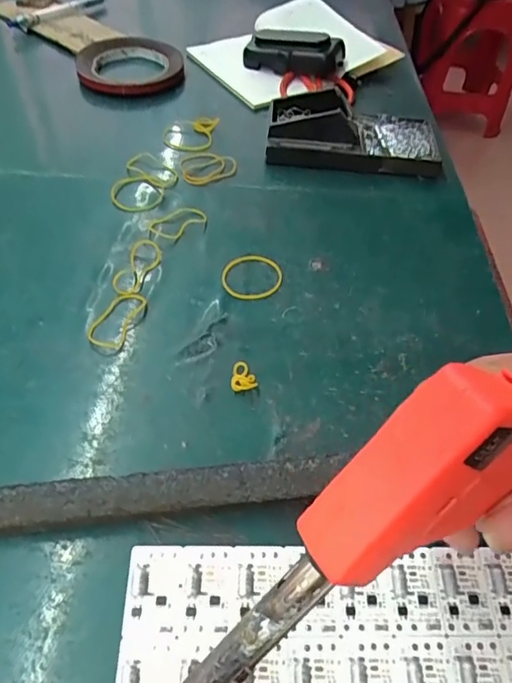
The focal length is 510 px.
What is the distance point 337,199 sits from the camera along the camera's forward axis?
0.45 m

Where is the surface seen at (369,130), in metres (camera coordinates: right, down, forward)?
(0.112, -0.208, 0.499)

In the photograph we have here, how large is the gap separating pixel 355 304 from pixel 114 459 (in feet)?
0.64

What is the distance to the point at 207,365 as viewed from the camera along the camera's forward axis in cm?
33.0

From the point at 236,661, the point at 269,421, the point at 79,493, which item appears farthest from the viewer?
the point at 269,421

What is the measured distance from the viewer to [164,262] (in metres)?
0.39

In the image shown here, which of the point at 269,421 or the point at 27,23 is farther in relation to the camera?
the point at 27,23

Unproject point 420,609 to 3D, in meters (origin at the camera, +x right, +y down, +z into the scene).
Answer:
(0.080, 0.131, 0.247)

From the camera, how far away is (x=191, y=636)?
0.774 feet

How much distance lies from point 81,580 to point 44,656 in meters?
0.03

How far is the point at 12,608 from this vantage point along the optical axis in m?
0.24

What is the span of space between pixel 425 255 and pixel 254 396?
19.5 centimetres

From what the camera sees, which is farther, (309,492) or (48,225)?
(48,225)

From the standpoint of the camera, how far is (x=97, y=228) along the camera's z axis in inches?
16.17

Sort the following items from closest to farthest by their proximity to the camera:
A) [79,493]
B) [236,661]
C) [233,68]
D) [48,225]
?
1. [236,661]
2. [79,493]
3. [48,225]
4. [233,68]

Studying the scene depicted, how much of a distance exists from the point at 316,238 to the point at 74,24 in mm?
490

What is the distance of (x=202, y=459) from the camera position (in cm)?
29.0

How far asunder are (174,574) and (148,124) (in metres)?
0.52

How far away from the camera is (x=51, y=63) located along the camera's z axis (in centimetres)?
63.0

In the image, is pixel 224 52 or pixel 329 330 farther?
pixel 224 52

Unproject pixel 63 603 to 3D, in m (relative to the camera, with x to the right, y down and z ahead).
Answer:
(-0.092, 0.125, 0.242)

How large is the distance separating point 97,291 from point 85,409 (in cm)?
9.4

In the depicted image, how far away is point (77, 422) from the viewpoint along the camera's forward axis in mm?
301
